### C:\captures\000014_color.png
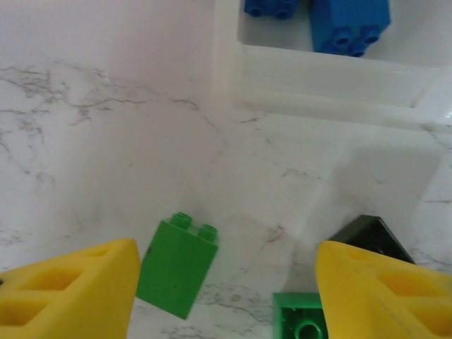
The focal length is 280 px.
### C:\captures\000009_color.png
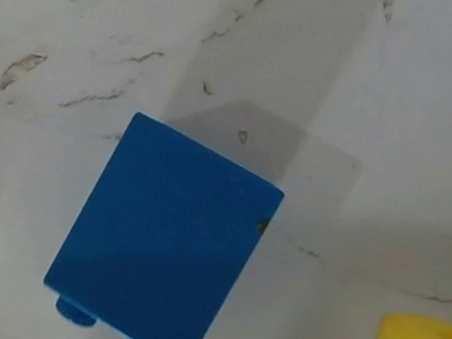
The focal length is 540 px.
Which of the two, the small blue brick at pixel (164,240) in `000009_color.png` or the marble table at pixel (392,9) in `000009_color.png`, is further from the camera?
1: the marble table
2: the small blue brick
1
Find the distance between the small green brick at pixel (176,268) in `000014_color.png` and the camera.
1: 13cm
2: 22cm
1
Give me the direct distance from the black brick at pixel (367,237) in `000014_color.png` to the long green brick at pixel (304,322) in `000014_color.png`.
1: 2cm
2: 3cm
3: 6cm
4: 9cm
3
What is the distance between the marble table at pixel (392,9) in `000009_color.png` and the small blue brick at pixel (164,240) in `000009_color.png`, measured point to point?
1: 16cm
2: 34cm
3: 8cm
3
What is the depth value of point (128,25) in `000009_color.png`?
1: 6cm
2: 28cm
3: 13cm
3
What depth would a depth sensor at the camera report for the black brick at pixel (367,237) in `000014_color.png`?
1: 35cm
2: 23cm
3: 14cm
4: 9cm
3
